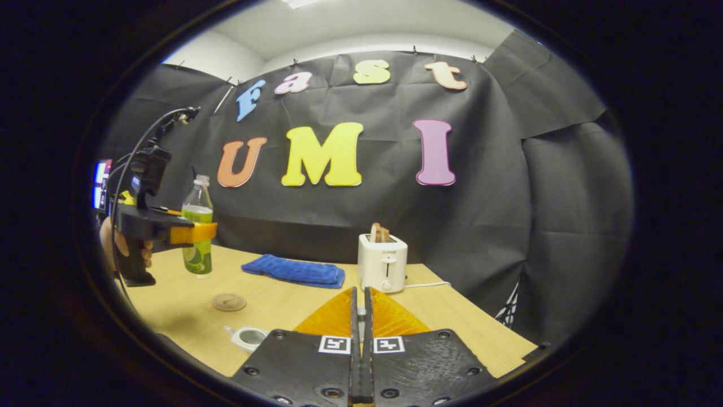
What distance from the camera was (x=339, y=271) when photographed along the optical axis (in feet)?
1.937

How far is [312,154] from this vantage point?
71.2 cm

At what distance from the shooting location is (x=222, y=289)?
344mm

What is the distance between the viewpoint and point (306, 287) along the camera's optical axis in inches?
18.61

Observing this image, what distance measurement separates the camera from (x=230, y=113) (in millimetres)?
818

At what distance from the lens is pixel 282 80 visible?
80.7 centimetres

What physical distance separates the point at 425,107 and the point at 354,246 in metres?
0.733

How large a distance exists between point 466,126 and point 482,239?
513 millimetres

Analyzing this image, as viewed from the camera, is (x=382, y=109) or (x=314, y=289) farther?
(x=382, y=109)

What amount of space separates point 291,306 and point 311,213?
1.346 feet

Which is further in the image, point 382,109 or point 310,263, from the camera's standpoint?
point 382,109

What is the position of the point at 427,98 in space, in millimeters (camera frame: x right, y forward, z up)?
(295, 653, 563)

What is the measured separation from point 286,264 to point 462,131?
0.889 meters

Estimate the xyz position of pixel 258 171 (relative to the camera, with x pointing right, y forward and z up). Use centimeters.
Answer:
(-47.8, 72.9, 18.7)

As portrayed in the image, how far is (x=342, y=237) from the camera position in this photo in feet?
2.217

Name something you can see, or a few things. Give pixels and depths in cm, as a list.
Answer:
- white toaster [382,262]: 44.3 cm
- wooden table [294,308]: 34.7 cm

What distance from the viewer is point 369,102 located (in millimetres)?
713

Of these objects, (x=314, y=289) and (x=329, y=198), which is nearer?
(x=314, y=289)
